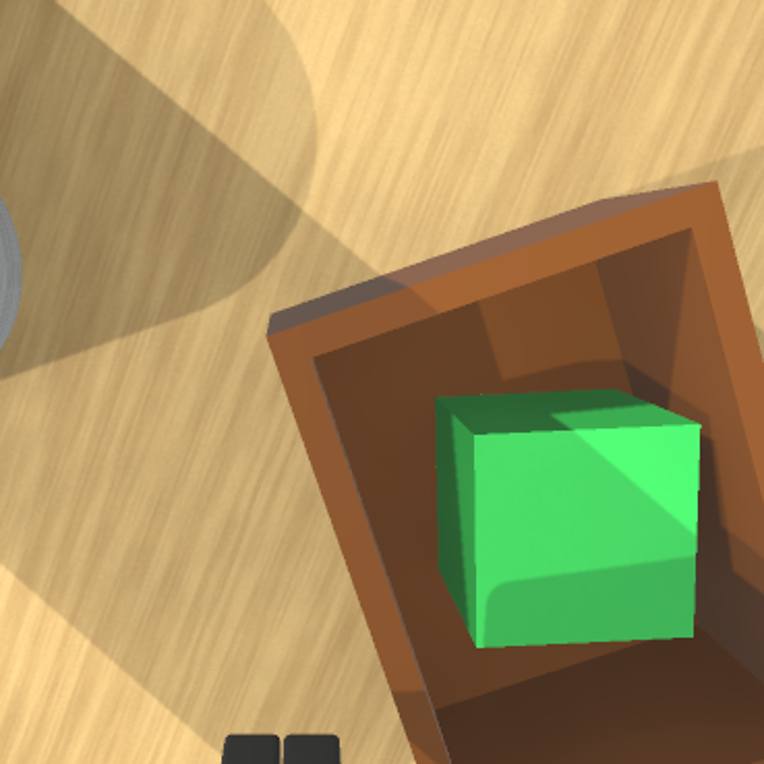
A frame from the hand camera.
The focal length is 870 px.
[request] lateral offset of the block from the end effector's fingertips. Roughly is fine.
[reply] Right 5 cm.
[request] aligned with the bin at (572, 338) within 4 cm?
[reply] No.
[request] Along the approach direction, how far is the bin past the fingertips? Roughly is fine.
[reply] 6 cm.
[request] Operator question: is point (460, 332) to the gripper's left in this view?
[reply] No.
